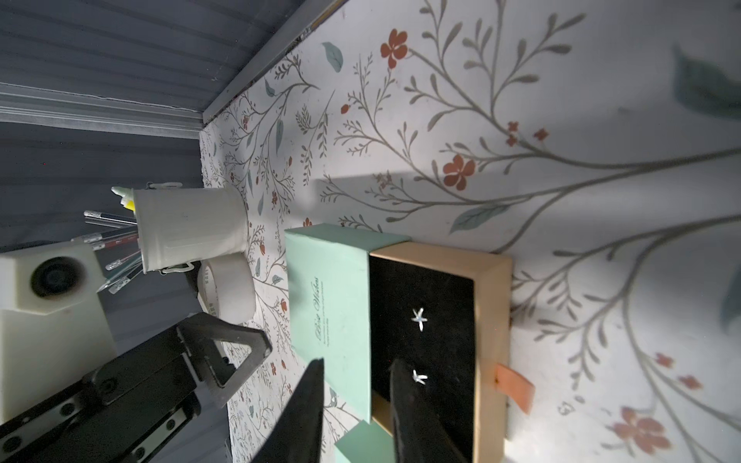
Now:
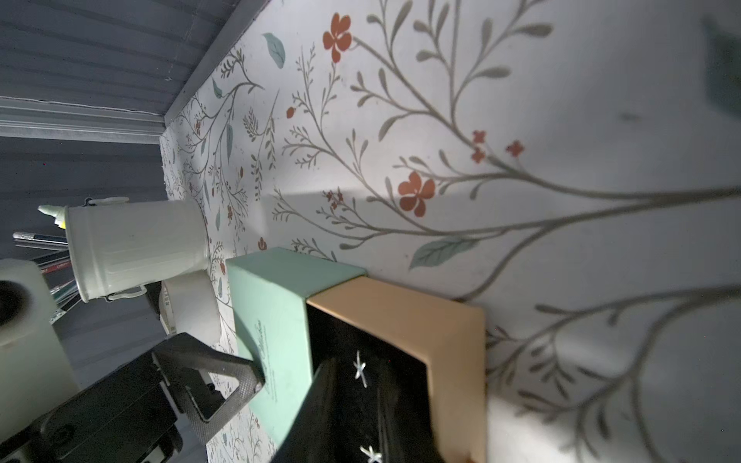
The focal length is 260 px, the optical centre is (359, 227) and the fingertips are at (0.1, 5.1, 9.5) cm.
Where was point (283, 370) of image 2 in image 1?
[338, 316]
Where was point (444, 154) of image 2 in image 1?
[484, 140]
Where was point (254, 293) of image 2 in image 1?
[314, 255]
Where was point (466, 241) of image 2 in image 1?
[500, 207]
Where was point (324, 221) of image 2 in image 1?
[372, 199]
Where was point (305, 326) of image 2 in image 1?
[367, 275]
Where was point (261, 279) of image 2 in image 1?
[323, 241]
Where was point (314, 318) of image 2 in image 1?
[374, 270]
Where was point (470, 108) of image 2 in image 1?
[506, 105]
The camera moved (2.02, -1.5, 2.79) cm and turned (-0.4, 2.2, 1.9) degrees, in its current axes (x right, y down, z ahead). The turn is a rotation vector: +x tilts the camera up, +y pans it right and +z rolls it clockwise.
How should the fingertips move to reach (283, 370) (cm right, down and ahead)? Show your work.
Same point in image 1: (338, 316)
Lens distortion: small
Without the rotation = (338, 316) rotated by (0.4, -2.2, -1.9) degrees = (331, 315)
Disparity in y = 315 - 370 = -55 px
Pixels from centre = 315 - 227 = 88 px
Depth = (focal length * move down - pixels from centre * move ahead) / disparity = (260 * (-1.5) - 88 * 2.79) / (-55) = (-390 - 245.52) / (-55) = -635.52 / (-55) = 11.6 cm
Right of the camera: about -3.4 cm
Down from the camera: about 6.0 cm
From the fingertips = (right, down, depth) - fingertips = (-3.4, 6.0, 11.6) - (0.1, 5.1, 9.5) = (-3.5, 0.9, 2.1) cm
Between the fingers? maybe
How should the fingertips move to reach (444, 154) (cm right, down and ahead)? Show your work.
Same point in image 1: (484, 140)
Lens distortion: small
Without the rotation = (484, 140) rotated by (0.4, -2.2, -1.9) degrees = (469, 136)
Disparity in x = 469 - 444 = 25 px
Pixels from centre = 469 - 359 = 110 px
Depth = (focal length * move right - pixels from centre * move ahead) / disparity = (260 * 2.02 - 110 * 2.79) / 25 = (525.2 - 306.9) / 25 = 218.3 / 25 = 8.7 cm
Right of the camera: about 2.9 cm
Down from the camera: about -2.3 cm
From the fingertips = (right, down, depth) - fingertips = (2.9, -2.3, 8.7) - (0.1, 5.1, 9.5) = (2.8, -7.4, -0.8) cm
Between the fingers? no
